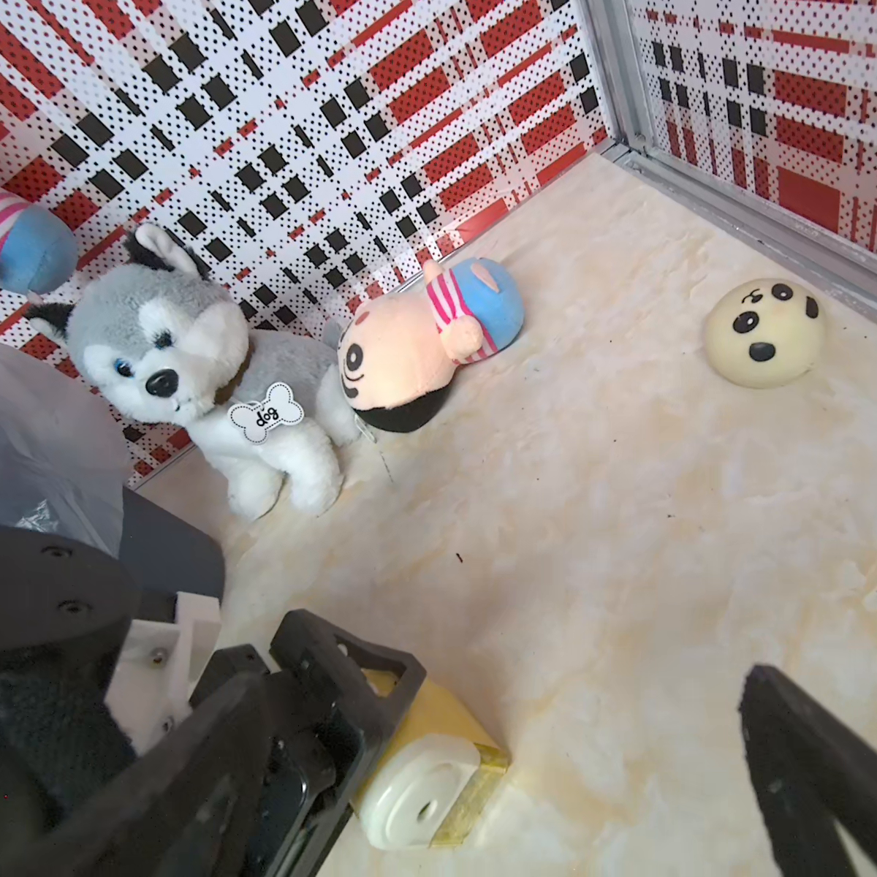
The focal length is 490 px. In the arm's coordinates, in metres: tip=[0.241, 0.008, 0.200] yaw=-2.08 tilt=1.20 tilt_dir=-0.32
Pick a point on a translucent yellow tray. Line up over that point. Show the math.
Translucent yellow tray: pixel (473, 798)
Where the gripper would land: (686, 807)
Offset right in the image: about -0.097 m
Offset up in the image: about 0.004 m
Image right, in the arm's axes = (cos(yaw), sin(yaw)) = (cos(-2.08), sin(-2.08)) = (-0.487, -0.873)
Image up, in the arm's axes = (-sin(yaw), cos(yaw)) = (0.873, -0.487)
Move = offset right * image right + offset up * image up = -0.097 * (-0.487, -0.873) + 0.004 * (0.873, -0.487) = (0.051, 0.083) m
Target = tip + move = (0.241, 0.008) + (0.051, 0.083) = (0.292, 0.091) m
Length of the move = sqrt(0.051^2 + 0.083^2) = 0.097 m
Already lined up (within 0.02 m)? 0.097 >= 0.02, so no
